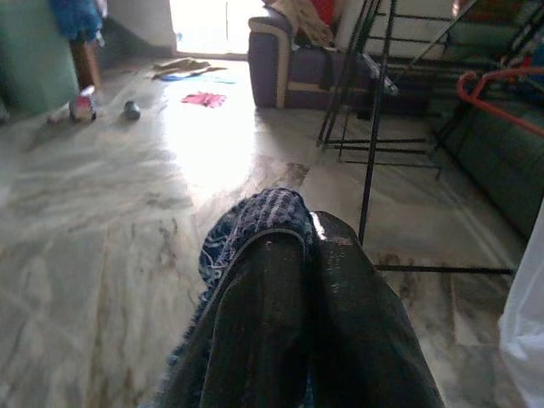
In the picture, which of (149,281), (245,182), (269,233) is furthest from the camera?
(245,182)

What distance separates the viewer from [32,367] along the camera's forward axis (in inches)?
28.97

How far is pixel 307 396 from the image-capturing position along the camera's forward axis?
0.203ft

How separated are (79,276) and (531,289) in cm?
102.5

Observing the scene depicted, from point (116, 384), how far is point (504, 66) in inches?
56.08

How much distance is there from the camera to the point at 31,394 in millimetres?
695

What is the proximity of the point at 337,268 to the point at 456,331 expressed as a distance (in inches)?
37.69

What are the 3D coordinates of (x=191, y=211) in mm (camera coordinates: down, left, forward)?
(23, 277, 1146)

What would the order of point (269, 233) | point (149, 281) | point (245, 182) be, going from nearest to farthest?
1. point (269, 233)
2. point (149, 281)
3. point (245, 182)

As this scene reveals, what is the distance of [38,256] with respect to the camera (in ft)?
3.152

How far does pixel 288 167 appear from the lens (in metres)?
1.393

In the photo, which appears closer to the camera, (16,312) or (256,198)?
(256,198)

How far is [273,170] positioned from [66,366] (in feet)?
2.979

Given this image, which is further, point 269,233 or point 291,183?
point 291,183

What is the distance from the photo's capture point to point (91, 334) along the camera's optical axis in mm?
798

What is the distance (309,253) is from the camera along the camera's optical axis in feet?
0.244

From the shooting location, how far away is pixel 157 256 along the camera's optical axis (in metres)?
0.988

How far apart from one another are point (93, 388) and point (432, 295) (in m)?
0.845

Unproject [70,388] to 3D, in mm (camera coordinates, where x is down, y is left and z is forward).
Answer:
(378, 422, 708)

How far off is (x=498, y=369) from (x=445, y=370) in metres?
0.126

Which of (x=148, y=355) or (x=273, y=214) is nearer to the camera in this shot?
(x=273, y=214)

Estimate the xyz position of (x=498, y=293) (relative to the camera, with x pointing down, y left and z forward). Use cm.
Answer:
(24.9, -62.2, 95.7)

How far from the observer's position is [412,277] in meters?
0.982
